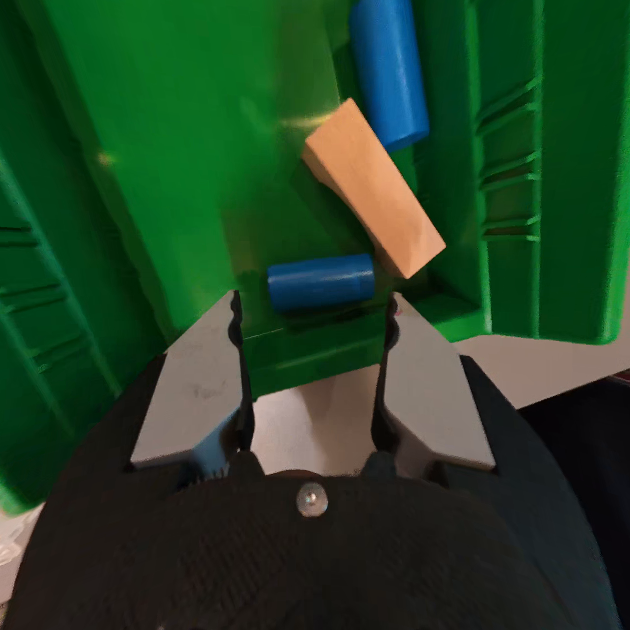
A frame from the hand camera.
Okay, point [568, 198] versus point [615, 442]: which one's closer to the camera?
Point [568, 198].
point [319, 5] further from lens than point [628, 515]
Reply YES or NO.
NO.
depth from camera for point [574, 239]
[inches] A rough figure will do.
4 in.
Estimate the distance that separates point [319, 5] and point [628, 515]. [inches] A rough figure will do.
18 in.
